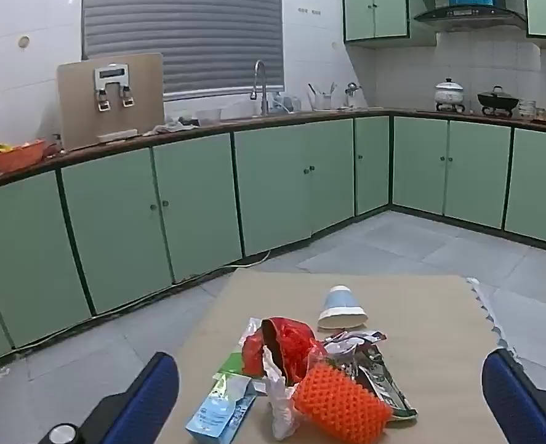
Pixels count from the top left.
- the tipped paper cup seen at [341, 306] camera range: 64 centimeters
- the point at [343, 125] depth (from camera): 231 centimeters
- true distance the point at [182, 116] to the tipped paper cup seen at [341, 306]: 181 centimeters
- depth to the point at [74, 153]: 143 centimeters
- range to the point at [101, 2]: 170 centimeters
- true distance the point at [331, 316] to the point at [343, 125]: 188 centimeters
